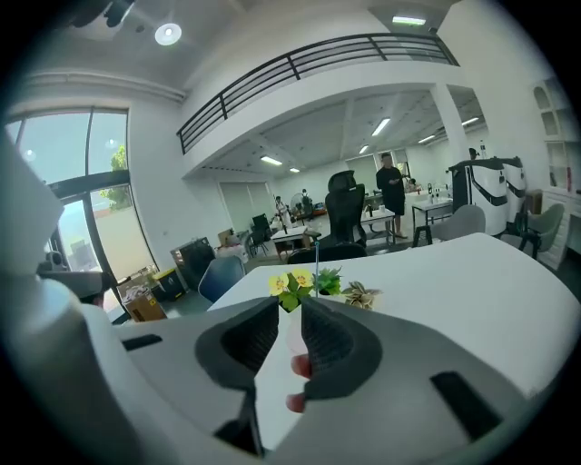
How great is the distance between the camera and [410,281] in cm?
31.1

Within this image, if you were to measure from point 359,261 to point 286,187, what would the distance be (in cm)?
555.1

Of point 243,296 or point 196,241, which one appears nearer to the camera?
point 243,296

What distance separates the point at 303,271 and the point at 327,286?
0.073m

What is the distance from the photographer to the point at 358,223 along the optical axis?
1.263m

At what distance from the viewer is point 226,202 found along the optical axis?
3.968 metres

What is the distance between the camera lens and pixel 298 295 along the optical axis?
275 mm

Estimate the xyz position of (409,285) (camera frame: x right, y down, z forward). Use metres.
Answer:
(0.335, 0.155, 0.300)

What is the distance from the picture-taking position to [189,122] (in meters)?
2.229

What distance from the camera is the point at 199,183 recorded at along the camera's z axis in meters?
3.102

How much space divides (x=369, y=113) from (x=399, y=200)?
215.3 cm

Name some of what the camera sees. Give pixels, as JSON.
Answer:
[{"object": "stick", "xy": [317, 262]}]

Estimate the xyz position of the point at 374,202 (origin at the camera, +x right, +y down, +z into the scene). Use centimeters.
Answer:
(280.4, -96.6, 415.4)

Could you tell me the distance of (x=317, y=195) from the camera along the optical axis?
219.19 inches

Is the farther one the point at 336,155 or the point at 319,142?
the point at 336,155

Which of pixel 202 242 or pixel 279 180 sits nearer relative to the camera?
pixel 202 242

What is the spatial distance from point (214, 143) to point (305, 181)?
12.871ft

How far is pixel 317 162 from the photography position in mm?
4870
